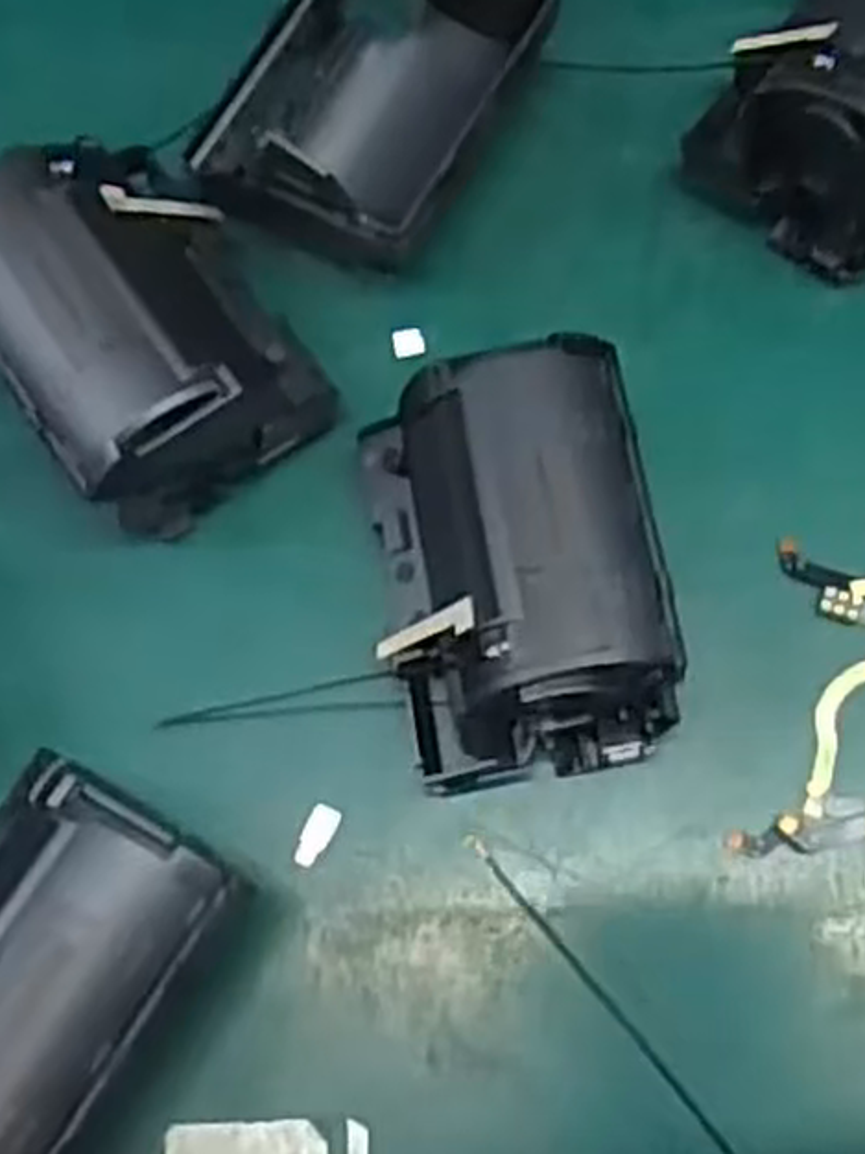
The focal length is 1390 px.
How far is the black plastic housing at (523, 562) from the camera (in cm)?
24.8
